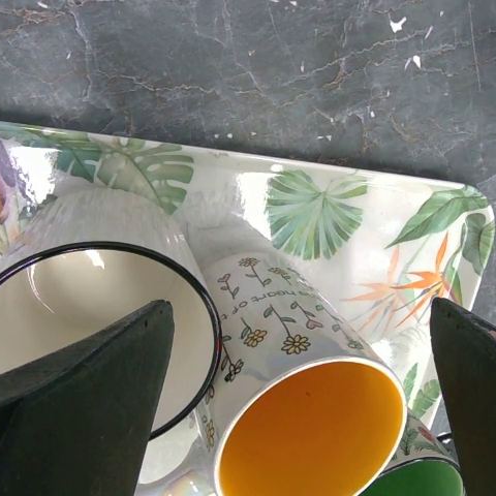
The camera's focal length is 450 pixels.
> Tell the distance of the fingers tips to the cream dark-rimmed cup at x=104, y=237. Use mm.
Roughly 70 mm.
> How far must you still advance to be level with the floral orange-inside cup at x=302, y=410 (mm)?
Around 8 mm to go.
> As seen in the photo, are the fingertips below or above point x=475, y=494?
The fingertips appear above point x=475, y=494 in the photo.
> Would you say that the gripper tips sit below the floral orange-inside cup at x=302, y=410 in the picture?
No.
